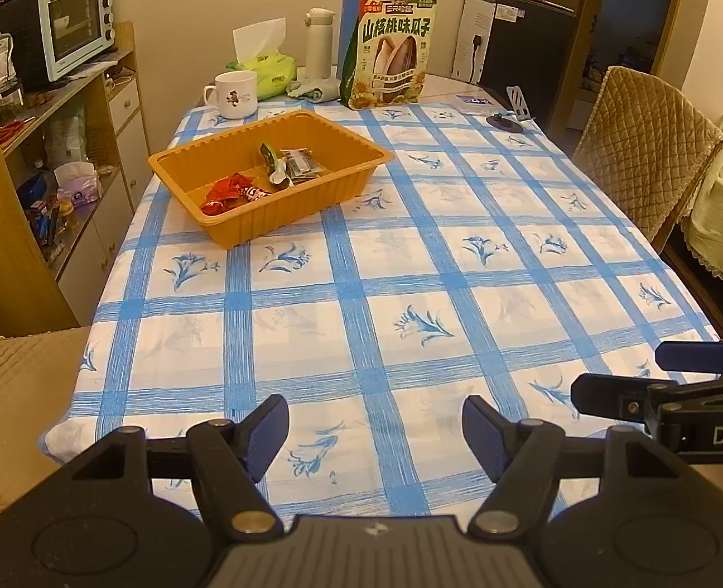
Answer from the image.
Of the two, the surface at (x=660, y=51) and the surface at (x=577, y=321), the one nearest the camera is the surface at (x=577, y=321).
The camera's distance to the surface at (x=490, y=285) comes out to 46.3 centimetres.
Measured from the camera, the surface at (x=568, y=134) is 304.1 centimetres away.
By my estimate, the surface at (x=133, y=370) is 34.5 centimetres from the camera.
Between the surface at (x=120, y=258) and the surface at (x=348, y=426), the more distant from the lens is the surface at (x=120, y=258).
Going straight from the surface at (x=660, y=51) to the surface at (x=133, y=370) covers 263.5 centimetres.
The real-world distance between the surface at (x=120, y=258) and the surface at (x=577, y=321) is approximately 54.9 centimetres.
